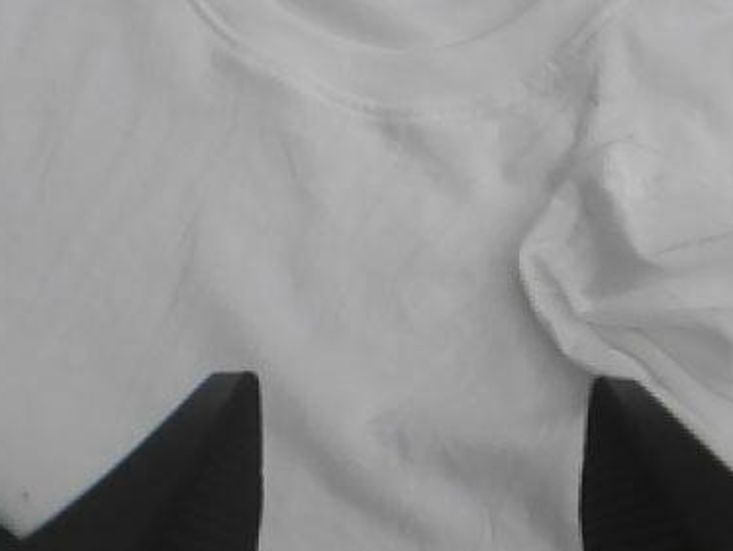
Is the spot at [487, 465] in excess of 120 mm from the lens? yes
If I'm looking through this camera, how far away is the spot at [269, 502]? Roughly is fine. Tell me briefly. Roughly 298 mm from the viewpoint.
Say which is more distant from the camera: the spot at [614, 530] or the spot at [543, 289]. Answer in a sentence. That would be the spot at [543, 289].
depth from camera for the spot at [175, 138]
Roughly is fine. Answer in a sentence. The camera is 326 mm from the spot at [175, 138].
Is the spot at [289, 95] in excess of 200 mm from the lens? yes
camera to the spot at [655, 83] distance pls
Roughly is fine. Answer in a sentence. I'd estimate 299 mm.
